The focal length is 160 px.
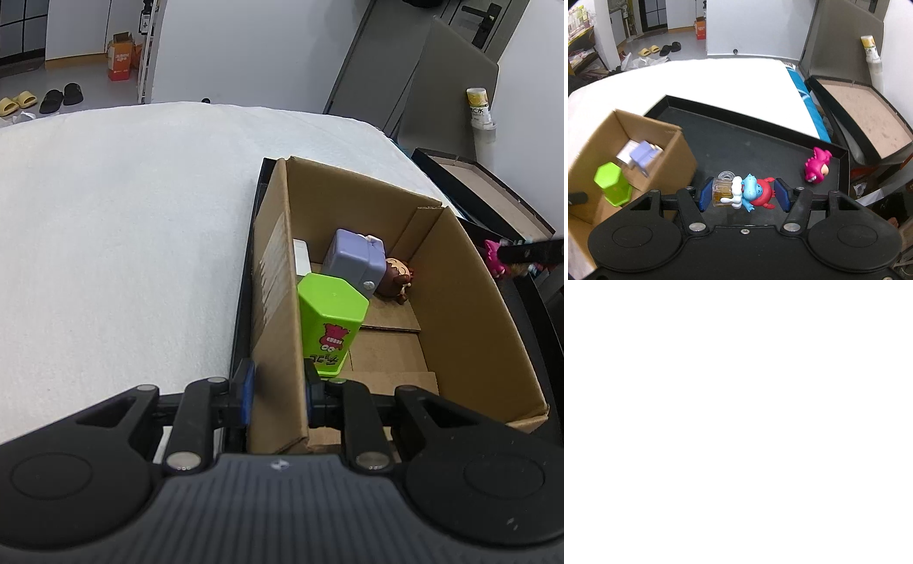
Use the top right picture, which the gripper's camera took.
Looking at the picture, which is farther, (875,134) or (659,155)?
(875,134)

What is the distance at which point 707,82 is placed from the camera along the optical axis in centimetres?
40.6

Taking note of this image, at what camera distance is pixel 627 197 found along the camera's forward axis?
7.75 inches

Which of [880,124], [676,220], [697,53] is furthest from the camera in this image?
[697,53]

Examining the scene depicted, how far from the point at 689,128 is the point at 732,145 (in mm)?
99

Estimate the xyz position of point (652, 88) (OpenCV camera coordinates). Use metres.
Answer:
(-0.265, -0.153, 0.387)

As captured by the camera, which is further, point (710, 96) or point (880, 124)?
point (880, 124)

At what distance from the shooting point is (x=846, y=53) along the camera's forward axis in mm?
502

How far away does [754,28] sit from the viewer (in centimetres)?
113.6

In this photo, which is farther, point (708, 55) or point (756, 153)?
point (708, 55)

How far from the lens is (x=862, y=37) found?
440 mm

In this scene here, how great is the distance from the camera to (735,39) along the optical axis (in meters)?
1.22

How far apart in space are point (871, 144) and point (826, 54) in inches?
16.74

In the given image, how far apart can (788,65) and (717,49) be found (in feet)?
3.50

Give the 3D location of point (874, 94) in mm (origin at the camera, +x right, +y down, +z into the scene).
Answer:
(601, -223, 544)

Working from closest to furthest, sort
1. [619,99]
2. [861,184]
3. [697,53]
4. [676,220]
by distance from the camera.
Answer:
[676,220] < [619,99] < [861,184] < [697,53]

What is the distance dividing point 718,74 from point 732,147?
0.25 metres

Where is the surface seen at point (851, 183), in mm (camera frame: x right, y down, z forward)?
(425, 164, 522)

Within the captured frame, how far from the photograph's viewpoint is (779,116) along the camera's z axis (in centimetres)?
34.2

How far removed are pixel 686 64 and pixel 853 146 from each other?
0.55 metres

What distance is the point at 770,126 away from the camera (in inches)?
11.51

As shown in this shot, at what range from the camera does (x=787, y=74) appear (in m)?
0.45

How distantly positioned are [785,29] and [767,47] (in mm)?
258
